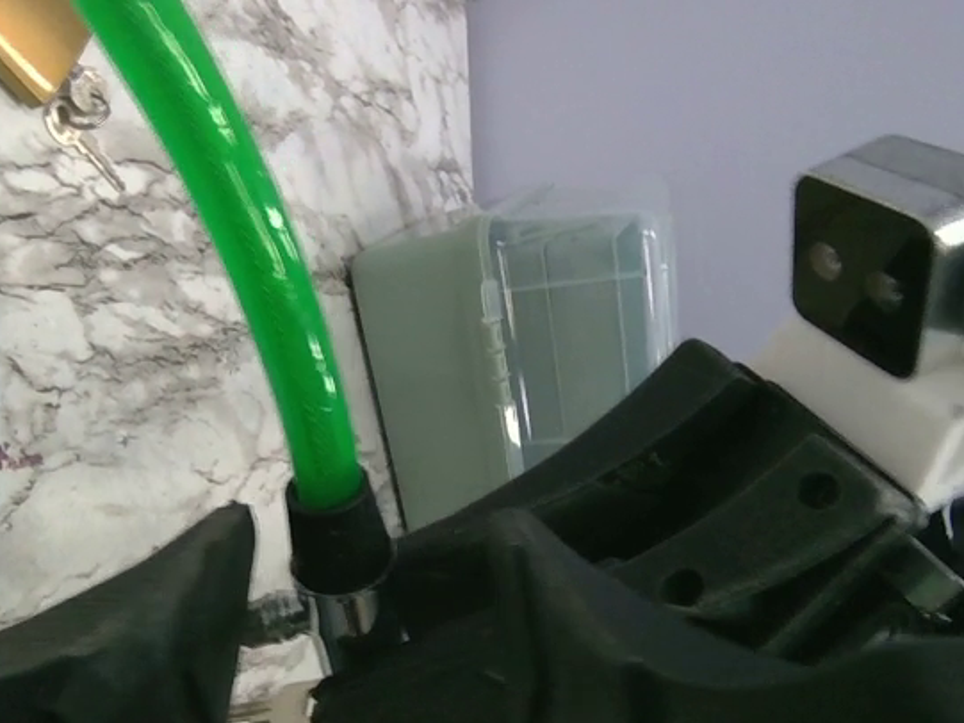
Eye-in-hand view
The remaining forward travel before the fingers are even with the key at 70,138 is 20 cm.
